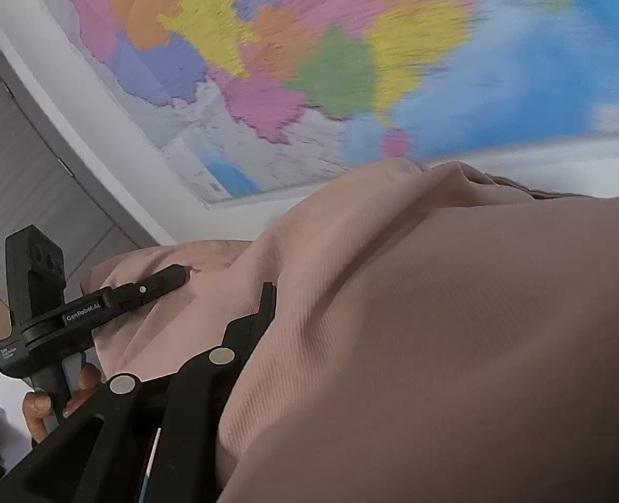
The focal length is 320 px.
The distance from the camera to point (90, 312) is 202 millimetres.
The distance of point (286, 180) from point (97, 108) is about 553 millimetres.
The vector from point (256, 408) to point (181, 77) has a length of 408 millimetres.
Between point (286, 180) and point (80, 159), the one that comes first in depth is point (286, 180).
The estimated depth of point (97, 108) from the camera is 588 millimetres.
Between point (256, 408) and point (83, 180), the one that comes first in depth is point (256, 408).
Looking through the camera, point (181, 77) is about 346 millimetres away.
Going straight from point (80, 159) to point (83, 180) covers 89 millimetres.
